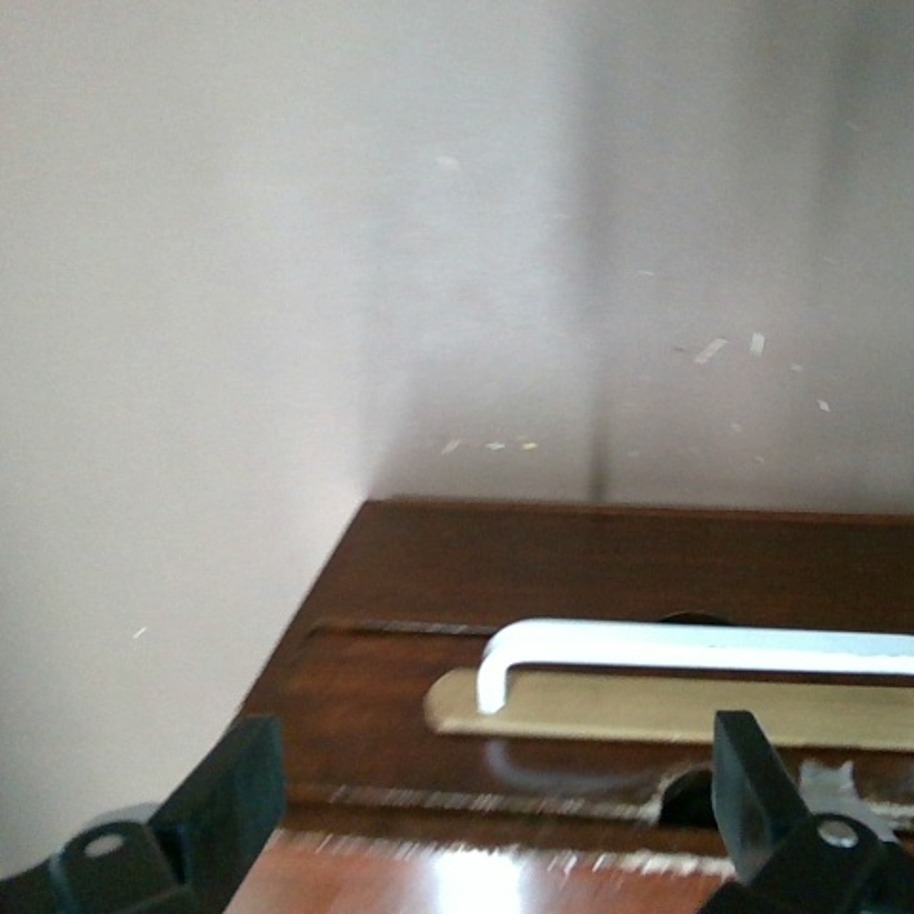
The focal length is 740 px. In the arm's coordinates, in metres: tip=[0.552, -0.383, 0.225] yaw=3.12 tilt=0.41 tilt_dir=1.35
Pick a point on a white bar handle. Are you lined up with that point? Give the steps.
White bar handle: pixel (570, 642)
Where the gripper would land: (558, 369)
Error right in the image ≈ 0.014 m
Error up in the image ≈ -0.035 m
Image right, in the arm's axes = (cos(yaw), sin(yaw)) = (cos(3.12), sin(3.12)) = (-1.000, 0.022)
Image up, in the arm's axes = (-sin(yaw), cos(yaw)) = (-0.022, -1.000)
Move = error right · image right + error up · image up = 0.014 · (-1.000, 0.022) + (-0.035) · (-0.022, -1.000) = (-0.013, 0.035) m
New position = tip + move = (0.552, -0.383) + (-0.013, 0.035) = (0.539, -0.348) m
Distance to move = √((-0.013)² + 0.035²) = 0.037 m
Lined up (within 0.02 m)? 0.037 ≥ 0.02, so no
